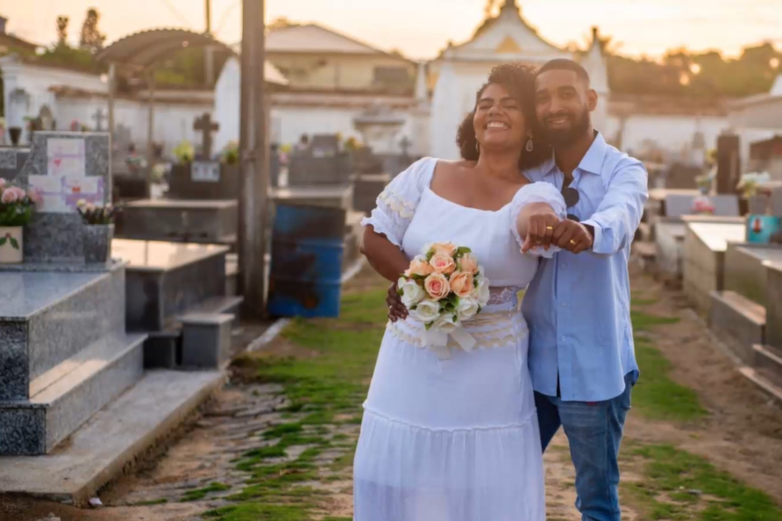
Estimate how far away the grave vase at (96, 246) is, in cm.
855.5
